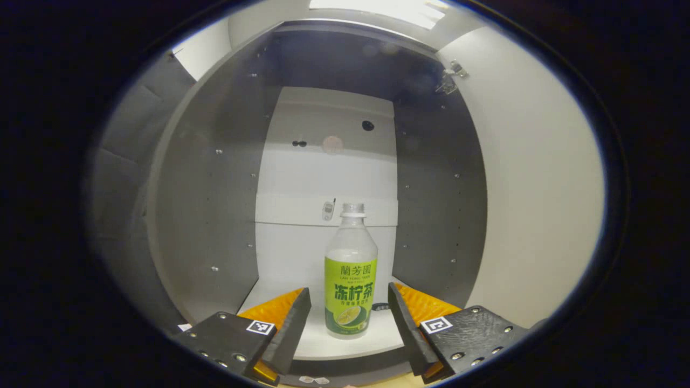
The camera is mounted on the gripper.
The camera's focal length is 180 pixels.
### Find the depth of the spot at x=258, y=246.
365 millimeters

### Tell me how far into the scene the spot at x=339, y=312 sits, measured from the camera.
167 millimeters

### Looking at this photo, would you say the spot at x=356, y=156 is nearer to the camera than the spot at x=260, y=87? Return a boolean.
False

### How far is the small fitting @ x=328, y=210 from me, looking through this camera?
408 millimeters

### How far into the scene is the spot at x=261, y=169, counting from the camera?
383 millimeters

